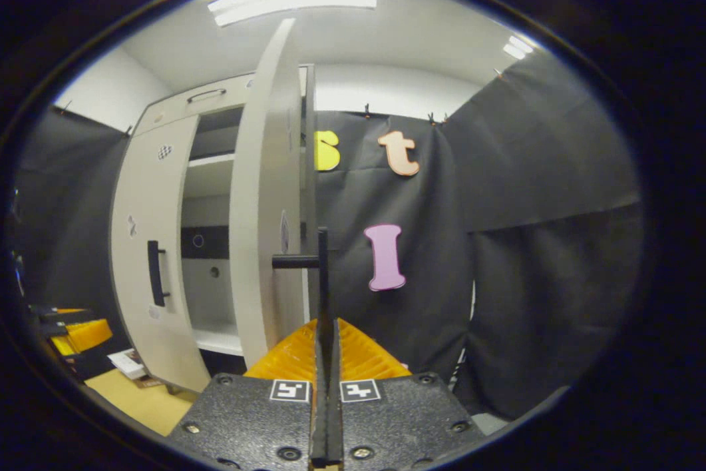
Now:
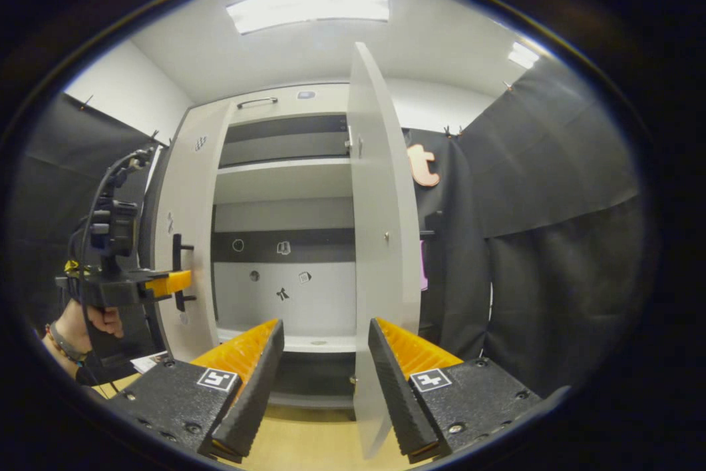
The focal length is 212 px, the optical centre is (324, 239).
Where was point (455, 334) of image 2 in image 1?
[432, 333]
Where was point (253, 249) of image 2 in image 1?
[213, 245]
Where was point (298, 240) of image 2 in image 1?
hidden
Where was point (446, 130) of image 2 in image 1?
[429, 117]
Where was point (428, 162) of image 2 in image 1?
[408, 150]
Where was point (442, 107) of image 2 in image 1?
[429, 95]
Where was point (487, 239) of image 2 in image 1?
[470, 233]
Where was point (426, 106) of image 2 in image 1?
[409, 92]
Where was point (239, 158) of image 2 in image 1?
[198, 151]
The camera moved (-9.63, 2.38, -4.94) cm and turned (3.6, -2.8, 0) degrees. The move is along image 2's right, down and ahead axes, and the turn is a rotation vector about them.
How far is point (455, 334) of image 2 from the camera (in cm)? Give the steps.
Match in image 1: (432, 333)
Lens distortion: too large to triangulate
Depth by eye ≈ 83.2 cm
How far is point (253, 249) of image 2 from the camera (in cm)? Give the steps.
Match in image 1: (213, 245)
Lens distortion: too large to triangulate
Depth by eye ≈ 70.8 cm
